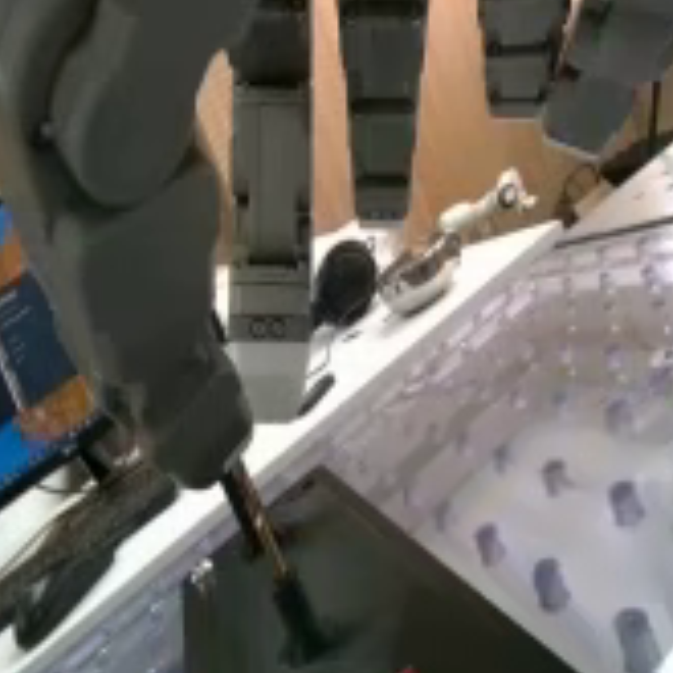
farther object (the spot at pixel (446, 352) | the flat black board near (430, 630)):
The spot at pixel (446, 352)
the spot at pixel (670, 307) camera distance:
19.1 cm
the spot at pixel (597, 283) distance from viewpoint:
25.0 cm
viewer distance to the spot at pixel (605, 511):
13.0 cm
depth of the spot at pixel (458, 38):
288.9 cm
closer to camera (the spot at pixel (573, 365) vs the spot at pixel (6, 564)):
The spot at pixel (573, 365)
